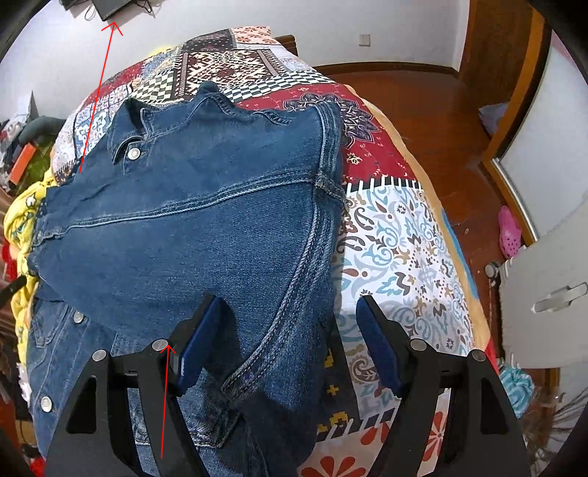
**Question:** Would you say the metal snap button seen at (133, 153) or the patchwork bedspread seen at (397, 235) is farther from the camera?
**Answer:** metal snap button

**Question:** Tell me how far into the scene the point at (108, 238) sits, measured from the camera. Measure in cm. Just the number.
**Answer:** 18.2

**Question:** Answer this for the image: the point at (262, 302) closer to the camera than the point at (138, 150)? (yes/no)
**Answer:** yes

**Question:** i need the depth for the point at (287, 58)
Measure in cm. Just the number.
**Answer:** 39.7

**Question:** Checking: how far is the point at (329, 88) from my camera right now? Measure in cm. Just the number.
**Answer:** 25.4

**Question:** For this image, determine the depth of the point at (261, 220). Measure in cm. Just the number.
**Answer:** 14.2

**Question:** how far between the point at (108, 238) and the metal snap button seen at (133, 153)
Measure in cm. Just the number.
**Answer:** 11.8

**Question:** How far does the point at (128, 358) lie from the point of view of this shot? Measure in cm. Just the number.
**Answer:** 6.4

